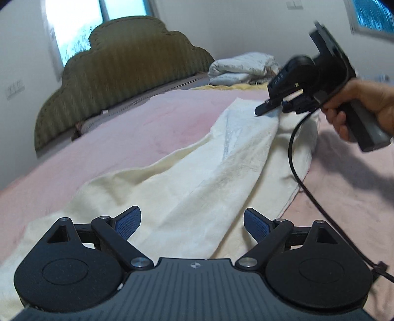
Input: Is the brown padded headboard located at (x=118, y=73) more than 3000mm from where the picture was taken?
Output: No.
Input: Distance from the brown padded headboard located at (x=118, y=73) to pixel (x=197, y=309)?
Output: Approximately 157.1cm.
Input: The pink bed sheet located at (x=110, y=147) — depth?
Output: Approximately 43.1cm.
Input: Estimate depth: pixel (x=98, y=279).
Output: Approximately 4.7cm.
